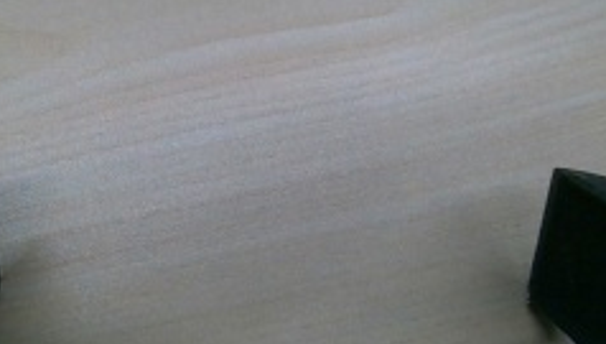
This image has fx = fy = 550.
**Depth ordering question: the point at <3, 21> in front of the point at <8, 256> relative to the camera? (yes/no)**
no

**Roughly how far is the point at <479, 103> from the point at <8, 256> in the actual scene? (in meters) Roughly is fine.**
0.10

**If you measured straight from the point at <3, 21> to the point at <350, 337> with a ruler, what would you get? (in meters) Roughly is fine.**
0.10

